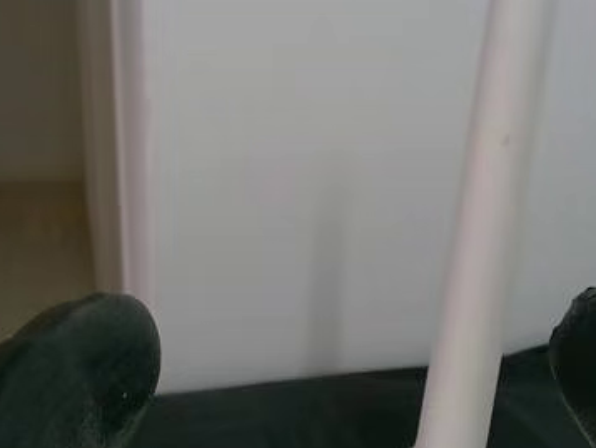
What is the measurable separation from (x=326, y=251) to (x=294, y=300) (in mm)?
46

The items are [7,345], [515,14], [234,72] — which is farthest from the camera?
[234,72]

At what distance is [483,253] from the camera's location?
29.6 cm

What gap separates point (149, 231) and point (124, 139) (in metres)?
0.068

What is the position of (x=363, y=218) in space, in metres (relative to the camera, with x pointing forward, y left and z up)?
(0.544, -0.052, 0.004)

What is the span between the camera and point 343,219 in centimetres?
53.8

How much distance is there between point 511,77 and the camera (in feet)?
0.920

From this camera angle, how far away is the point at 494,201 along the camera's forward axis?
0.289 meters

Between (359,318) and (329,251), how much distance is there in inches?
2.63

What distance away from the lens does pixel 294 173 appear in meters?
0.518

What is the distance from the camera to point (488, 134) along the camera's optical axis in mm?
285

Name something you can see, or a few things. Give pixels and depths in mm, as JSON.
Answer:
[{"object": "mounted leg", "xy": [496, 169], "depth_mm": 286}]

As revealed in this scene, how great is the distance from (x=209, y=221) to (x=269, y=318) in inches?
3.69

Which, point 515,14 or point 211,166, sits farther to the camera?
point 211,166

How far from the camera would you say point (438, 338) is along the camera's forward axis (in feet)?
1.070

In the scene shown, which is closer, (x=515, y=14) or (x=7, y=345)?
(x=7, y=345)

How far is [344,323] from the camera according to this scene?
56.1cm

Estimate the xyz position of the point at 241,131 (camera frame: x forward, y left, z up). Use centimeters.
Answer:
(49.9, 4.1, 6.7)
